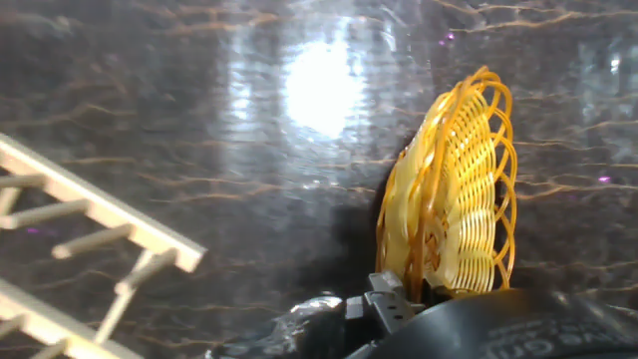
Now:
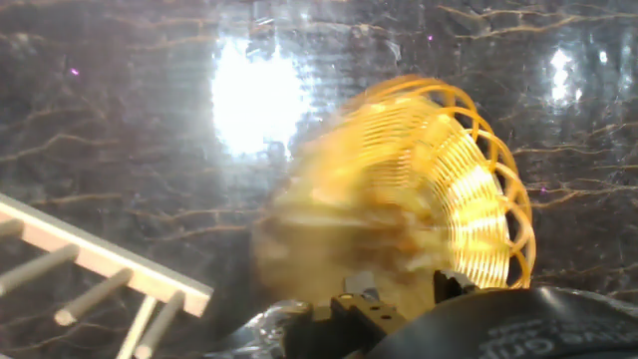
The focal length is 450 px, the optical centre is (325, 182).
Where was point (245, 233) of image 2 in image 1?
[239, 202]
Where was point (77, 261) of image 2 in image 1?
[88, 214]
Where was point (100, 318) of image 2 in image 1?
[104, 266]
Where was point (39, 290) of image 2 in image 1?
[60, 239]
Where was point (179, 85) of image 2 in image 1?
[190, 66]
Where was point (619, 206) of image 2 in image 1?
[606, 204]
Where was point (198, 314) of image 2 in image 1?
[189, 270]
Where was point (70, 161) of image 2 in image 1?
[94, 127]
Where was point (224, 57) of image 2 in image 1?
[233, 43]
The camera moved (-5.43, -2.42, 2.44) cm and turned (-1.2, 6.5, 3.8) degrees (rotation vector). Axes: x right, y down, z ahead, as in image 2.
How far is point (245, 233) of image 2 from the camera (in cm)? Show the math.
In image 1: (239, 202)
Lens distortion: small
Without the rotation = (239, 202) rotated by (1.2, -6.5, -3.8) degrees = (186, 201)
Disparity in x = 186 - 245 = -59 px
Pixels from centre = 186 - 325 = -139 px
Depth = (focal length * move right - pixels from centre * move ahead) / disparity = (450 * (-5.43) - (-139) * 2.44) / (-59) = (-2443.5 - (-339.16)) / (-59) = -2104.34 / (-59) = 35.7 cm
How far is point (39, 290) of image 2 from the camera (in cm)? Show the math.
In image 1: (60, 239)
Lens distortion: small
Without the rotation = (60, 239) rotated by (1.2, -6.5, -3.8) degrees = (-8, 254)
Disparity in x = -8 - 39 = -47 px
Pixels from centre = -8 - 325 = -333 px
Depth = (focal length * move right - pixels from centre * move ahead) / disparity = (450 * (-5.43) - (-333) * 2.44) / (-47) = (-2443.5 - (-812.52)) / (-47) = -1630.98 / (-47) = 34.7 cm
